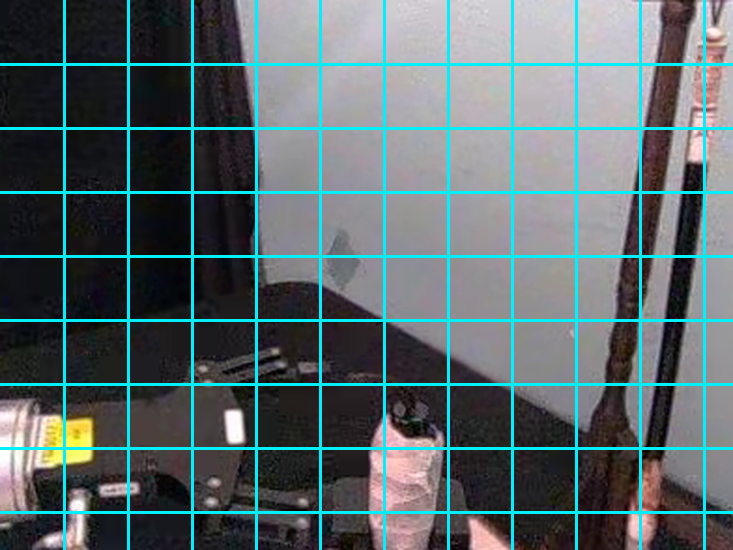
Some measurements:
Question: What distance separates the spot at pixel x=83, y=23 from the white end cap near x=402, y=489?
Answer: approximately 88.6 centimeters

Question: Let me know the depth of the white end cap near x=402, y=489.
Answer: approximately 13.4 centimeters

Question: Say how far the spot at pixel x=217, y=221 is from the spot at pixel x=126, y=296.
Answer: approximately 16.5 centimeters

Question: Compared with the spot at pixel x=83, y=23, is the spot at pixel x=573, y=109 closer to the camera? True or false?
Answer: true

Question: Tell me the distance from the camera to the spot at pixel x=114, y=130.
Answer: approximately 93.0 centimeters

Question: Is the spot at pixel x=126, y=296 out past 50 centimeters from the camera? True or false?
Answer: true

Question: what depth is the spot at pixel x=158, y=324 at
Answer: approximately 82.2 centimeters

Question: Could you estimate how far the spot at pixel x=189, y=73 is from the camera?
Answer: approximately 91.4 centimeters

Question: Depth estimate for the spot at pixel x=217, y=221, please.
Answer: approximately 98.0 centimeters

